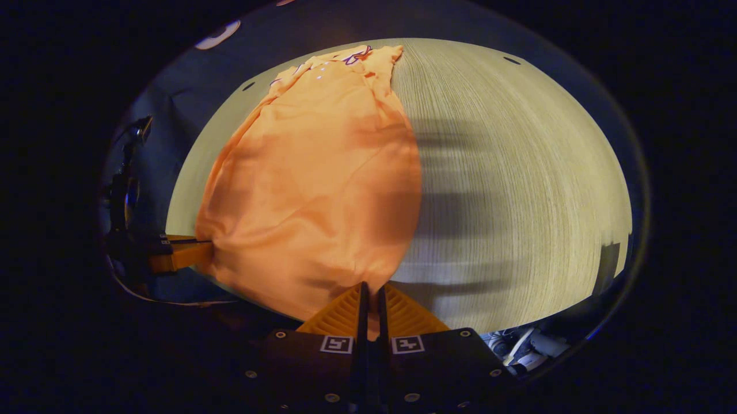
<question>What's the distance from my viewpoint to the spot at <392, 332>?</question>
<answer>Approx. 78 mm.</answer>
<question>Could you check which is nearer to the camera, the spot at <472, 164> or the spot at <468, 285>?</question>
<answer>The spot at <468, 285>.</answer>
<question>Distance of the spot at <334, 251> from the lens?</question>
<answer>Approx. 144 mm.</answer>
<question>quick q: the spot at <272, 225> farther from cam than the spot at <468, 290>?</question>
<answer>Yes.</answer>
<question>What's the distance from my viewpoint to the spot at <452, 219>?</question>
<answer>Approx. 134 mm.</answer>
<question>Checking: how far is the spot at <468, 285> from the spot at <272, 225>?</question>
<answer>Approx. 182 mm.</answer>
